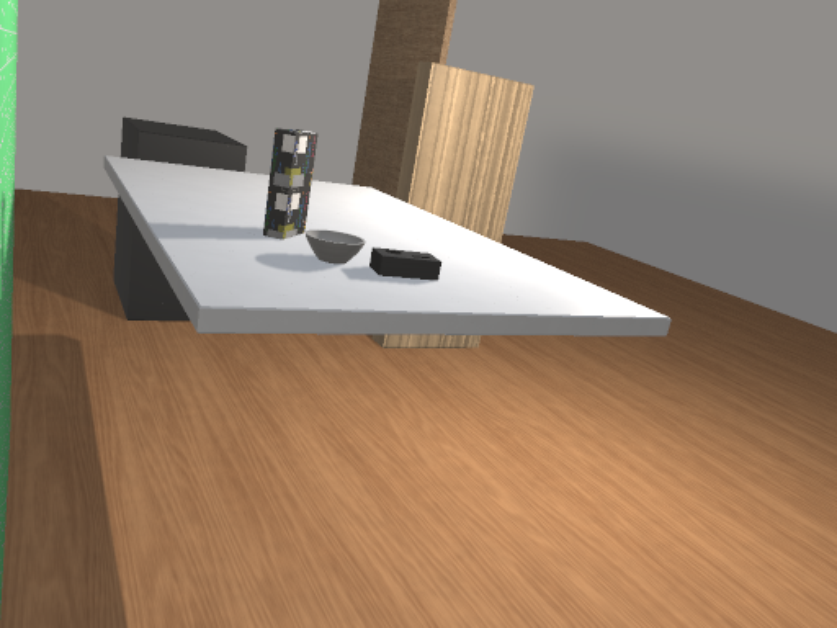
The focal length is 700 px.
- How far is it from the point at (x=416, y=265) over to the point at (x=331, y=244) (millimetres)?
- 124 millimeters
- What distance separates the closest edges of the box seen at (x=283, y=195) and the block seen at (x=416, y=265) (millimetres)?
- 164 millimeters
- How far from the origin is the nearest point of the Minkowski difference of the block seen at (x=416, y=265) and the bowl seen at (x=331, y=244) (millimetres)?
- 12 millimeters
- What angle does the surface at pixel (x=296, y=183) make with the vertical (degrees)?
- 1°
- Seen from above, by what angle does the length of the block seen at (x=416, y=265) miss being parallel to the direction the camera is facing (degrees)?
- 67°
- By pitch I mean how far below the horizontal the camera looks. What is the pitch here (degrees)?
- 16°
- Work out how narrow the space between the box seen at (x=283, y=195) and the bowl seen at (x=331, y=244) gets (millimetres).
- 76 millimeters
